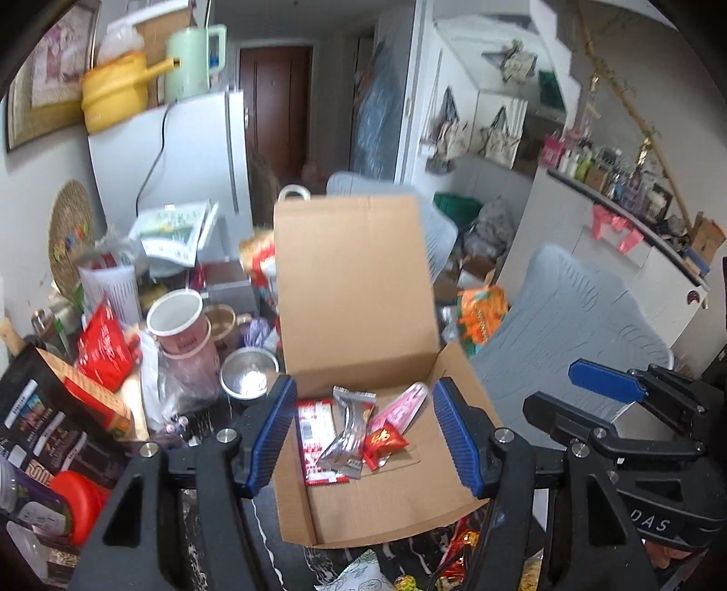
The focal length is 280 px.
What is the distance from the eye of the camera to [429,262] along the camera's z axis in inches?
20.85

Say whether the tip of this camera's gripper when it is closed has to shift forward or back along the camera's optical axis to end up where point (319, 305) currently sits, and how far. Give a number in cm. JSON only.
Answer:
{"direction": "forward", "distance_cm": 24.8}

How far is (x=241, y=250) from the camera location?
1.175 ft

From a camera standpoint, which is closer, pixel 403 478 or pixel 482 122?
pixel 403 478

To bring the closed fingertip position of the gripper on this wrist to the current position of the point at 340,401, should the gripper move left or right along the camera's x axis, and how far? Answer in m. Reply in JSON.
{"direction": "left", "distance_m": 0.031}

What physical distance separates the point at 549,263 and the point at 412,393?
16.69 inches

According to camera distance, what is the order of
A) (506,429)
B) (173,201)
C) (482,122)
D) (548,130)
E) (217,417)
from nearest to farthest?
(506,429), (217,417), (173,201), (482,122), (548,130)

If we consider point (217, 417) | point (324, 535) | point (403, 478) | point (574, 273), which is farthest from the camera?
point (574, 273)

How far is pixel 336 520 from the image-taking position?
0.943ft

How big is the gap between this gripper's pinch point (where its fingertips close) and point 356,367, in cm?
26.3

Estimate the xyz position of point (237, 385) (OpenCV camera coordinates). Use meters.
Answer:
(-0.204, 0.126, 0.412)

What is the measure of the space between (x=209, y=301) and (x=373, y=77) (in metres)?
1.941

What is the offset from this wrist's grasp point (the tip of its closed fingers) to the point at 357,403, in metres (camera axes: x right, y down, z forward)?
(-0.007, 0.100, 0.246)

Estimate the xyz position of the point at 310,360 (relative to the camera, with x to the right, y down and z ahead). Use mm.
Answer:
(-70, 72, 370)

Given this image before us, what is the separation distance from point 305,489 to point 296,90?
381.8 cm

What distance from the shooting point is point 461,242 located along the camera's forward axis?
1900mm

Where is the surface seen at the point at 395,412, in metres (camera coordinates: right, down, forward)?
(0.051, 0.157, 0.397)

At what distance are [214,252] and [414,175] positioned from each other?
5.482ft

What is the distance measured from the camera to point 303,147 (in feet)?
10.525

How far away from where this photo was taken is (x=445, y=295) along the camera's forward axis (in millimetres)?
1523

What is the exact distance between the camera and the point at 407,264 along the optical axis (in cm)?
41.0

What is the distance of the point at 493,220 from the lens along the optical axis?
5.629 ft

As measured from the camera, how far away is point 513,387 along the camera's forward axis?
59.1 centimetres

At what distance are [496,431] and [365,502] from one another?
0.326 metres

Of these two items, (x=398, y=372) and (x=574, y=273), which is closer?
(x=398, y=372)

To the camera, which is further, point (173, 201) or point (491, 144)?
point (491, 144)

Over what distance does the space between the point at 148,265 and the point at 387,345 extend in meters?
0.430
